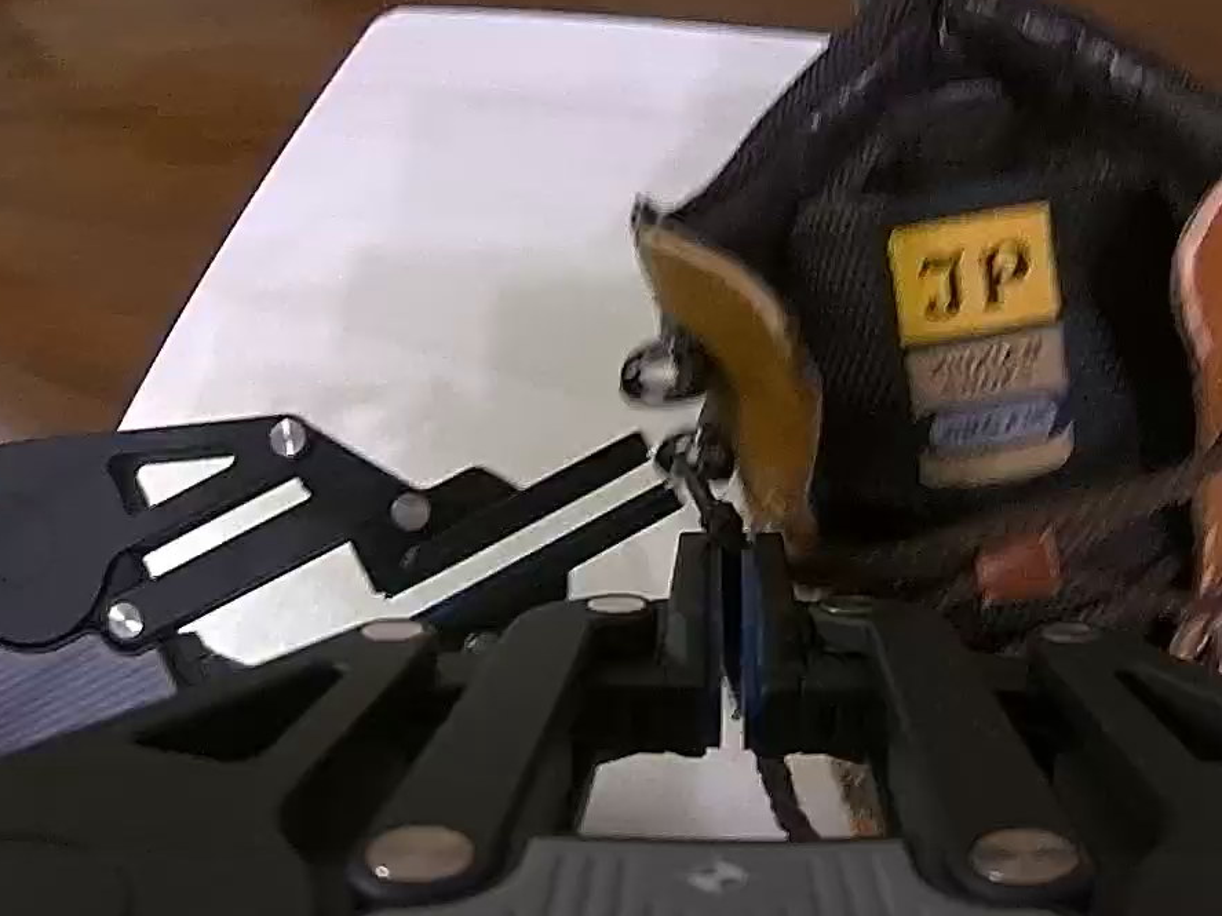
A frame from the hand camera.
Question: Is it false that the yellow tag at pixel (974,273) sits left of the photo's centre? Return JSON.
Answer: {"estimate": "yes"}

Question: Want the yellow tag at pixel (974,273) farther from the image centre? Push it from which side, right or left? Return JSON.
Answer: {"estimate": "left"}

